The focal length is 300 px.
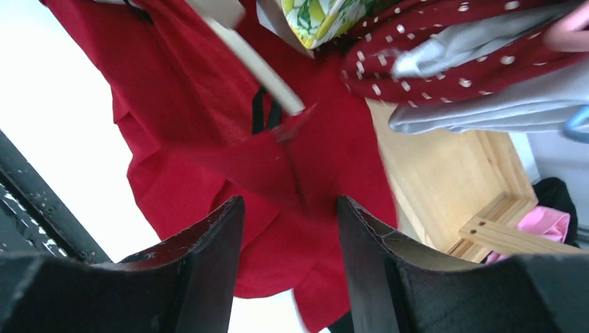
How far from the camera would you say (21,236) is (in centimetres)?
33.9

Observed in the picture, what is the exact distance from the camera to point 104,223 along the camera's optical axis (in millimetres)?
368

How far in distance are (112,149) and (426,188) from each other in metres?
0.475

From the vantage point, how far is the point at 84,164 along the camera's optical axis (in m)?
0.353

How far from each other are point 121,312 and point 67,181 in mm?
382

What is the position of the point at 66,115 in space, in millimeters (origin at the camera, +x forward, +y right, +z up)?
(341, -260, 60)

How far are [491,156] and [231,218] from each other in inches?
22.61

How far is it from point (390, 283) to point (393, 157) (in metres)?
0.439

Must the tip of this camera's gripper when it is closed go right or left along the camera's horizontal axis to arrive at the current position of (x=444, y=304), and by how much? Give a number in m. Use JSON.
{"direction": "right", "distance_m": 0.028}

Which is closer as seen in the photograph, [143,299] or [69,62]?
[143,299]

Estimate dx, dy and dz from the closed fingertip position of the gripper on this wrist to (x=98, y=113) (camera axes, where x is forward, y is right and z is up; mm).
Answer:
(202, -227, 81)

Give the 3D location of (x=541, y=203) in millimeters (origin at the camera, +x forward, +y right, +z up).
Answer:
(556, 464, -67)

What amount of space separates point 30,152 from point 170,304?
1.272 ft

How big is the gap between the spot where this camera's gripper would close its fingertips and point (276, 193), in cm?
1.2

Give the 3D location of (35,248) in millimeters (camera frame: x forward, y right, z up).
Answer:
(344, -298, -93)

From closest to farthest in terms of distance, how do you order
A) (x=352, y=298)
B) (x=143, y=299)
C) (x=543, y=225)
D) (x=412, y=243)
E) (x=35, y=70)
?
(x=143, y=299), (x=412, y=243), (x=352, y=298), (x=35, y=70), (x=543, y=225)

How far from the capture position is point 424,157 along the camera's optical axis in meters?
0.504

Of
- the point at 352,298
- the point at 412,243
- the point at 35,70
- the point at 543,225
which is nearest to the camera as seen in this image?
the point at 412,243

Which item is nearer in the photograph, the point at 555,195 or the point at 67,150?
the point at 67,150

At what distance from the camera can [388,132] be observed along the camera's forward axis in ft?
1.561

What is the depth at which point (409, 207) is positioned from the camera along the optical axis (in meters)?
0.446

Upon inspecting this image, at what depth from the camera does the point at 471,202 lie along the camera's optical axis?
1.809 ft

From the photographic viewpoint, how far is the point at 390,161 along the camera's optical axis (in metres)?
0.483

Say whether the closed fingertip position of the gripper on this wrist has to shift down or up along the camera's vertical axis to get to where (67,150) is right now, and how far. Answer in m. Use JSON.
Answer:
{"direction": "up", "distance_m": 0.036}

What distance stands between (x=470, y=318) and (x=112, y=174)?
0.403m

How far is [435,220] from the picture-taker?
528mm

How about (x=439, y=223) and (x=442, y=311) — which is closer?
(x=442, y=311)
